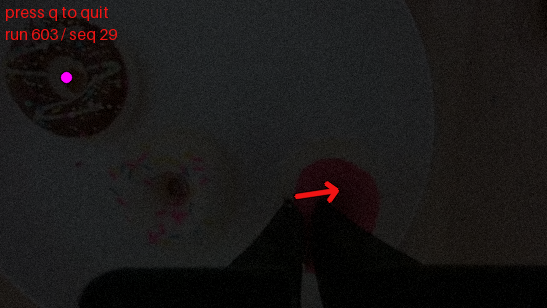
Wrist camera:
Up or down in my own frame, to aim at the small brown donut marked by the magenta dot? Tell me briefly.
Up.

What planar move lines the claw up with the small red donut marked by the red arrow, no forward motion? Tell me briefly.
Approximately 1.2 cm right and 1.0 cm up.

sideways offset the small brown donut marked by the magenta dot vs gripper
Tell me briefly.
Around 9.3 cm left.

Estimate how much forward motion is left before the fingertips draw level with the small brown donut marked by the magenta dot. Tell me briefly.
1.6 cm forward.

